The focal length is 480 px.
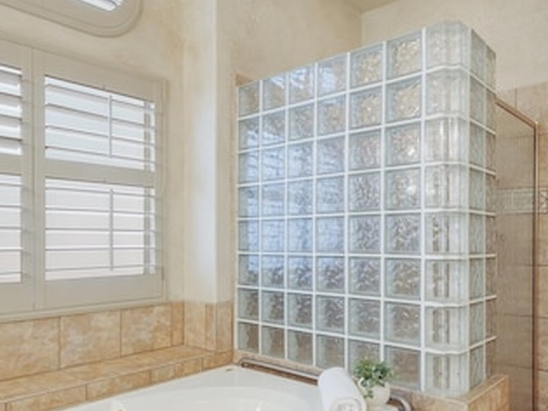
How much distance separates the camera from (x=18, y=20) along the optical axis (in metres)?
2.12

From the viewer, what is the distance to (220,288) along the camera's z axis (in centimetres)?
246

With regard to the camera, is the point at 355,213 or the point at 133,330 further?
the point at 133,330

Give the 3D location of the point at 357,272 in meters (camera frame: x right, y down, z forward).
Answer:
(0.36, 0.29, 2.03)

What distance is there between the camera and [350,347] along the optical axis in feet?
6.65

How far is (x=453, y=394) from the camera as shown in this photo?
1.74 meters

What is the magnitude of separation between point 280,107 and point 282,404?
1.35m

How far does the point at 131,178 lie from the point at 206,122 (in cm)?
47

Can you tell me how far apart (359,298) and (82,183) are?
1343 mm

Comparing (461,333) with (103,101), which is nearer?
(461,333)

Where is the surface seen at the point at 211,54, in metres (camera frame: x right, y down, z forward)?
(-0.31, -0.75, 2.54)

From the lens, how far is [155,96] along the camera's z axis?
2.55 meters

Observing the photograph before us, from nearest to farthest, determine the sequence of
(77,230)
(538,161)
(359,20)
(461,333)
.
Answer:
1. (461,333)
2. (77,230)
3. (538,161)
4. (359,20)

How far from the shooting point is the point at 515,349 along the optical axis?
239 cm

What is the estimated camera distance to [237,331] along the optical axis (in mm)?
2497

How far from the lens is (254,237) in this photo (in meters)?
2.47

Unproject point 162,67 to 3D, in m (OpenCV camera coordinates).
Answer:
(-0.57, -0.71, 2.60)

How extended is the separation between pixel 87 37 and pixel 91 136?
454 mm

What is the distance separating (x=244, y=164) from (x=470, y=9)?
5.64 feet

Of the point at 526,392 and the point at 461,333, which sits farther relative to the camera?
the point at 526,392

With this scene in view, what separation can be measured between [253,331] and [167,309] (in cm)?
47

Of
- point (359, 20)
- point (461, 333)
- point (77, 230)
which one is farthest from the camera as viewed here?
point (359, 20)

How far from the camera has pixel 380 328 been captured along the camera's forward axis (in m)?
1.92
